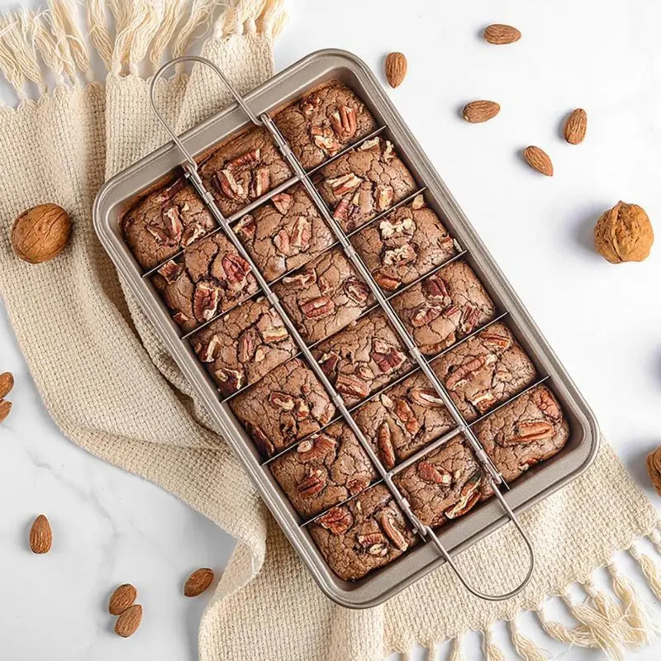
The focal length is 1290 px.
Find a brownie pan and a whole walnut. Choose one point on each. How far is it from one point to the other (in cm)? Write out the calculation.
Brownie pan: at (466, 252), depth ≈ 80.4 cm
Whole walnut: at (624, 234), depth ≈ 86.1 cm
Gap in the image plane ≈ 11.2 cm
Depth gap = 86.1 − 80.4 = 5.7 cm
Total distance = √(gap in the image plane² + depth gap²) = √(11.2² + 5.7²) = 12.6 cm
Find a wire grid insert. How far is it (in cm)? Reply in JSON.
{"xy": [383, 305], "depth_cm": 79.9}
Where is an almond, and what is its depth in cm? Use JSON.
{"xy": [40, 535], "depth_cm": 88.0}
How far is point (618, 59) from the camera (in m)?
0.895
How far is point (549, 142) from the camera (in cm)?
88.9
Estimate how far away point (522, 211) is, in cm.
88.5
